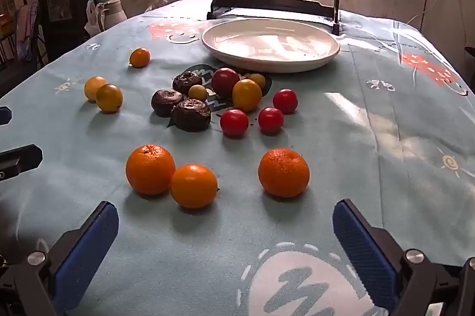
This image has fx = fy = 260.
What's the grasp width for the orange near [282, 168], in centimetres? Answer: 4.3
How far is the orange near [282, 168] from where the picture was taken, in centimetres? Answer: 20.1
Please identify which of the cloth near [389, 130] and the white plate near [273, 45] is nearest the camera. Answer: cloth
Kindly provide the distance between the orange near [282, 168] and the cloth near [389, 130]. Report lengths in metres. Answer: 0.168
